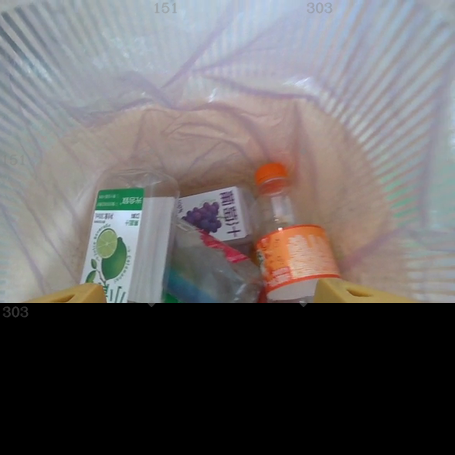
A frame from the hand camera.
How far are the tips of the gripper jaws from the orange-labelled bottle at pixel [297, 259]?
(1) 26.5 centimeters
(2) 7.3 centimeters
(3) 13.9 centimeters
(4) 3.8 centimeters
3
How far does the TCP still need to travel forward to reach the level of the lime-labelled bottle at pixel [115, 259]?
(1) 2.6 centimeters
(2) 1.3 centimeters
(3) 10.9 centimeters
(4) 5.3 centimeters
3
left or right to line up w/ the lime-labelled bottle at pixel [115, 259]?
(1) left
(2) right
1
